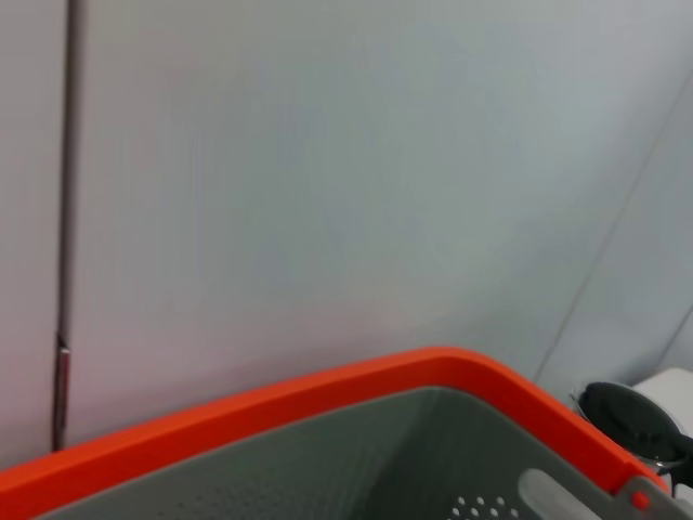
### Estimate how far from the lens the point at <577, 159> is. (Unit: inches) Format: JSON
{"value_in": 16.1}

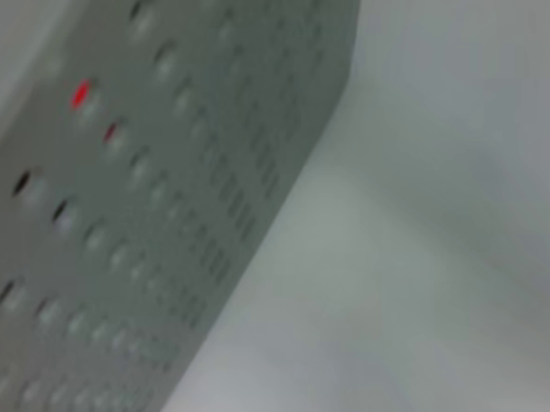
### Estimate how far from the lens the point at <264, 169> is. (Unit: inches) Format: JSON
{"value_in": 6.4}

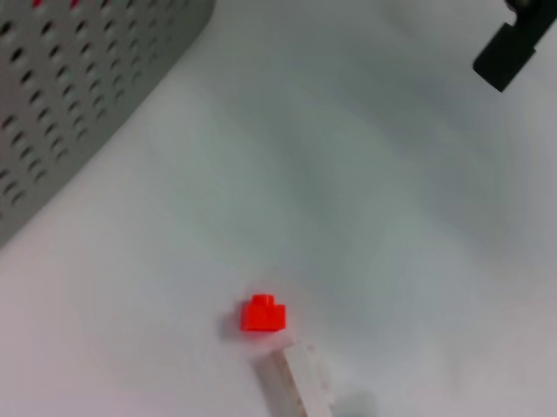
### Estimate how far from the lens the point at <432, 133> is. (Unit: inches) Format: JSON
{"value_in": 10.2}

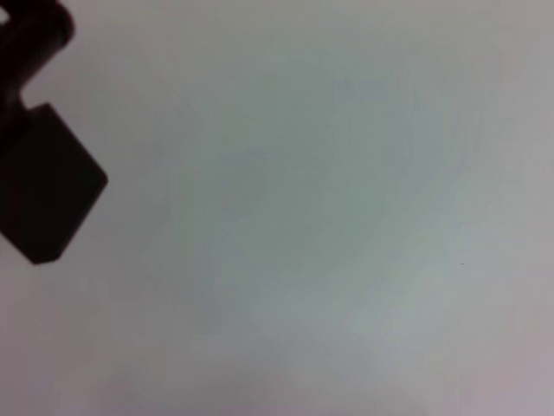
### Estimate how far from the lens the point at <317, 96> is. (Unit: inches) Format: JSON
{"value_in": 7.6}

